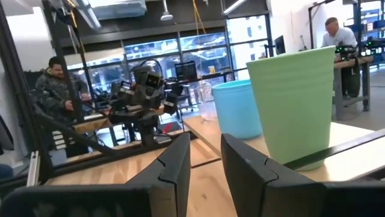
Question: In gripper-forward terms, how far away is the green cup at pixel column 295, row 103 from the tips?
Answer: 8.0cm.

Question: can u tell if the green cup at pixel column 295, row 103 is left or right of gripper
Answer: Right.

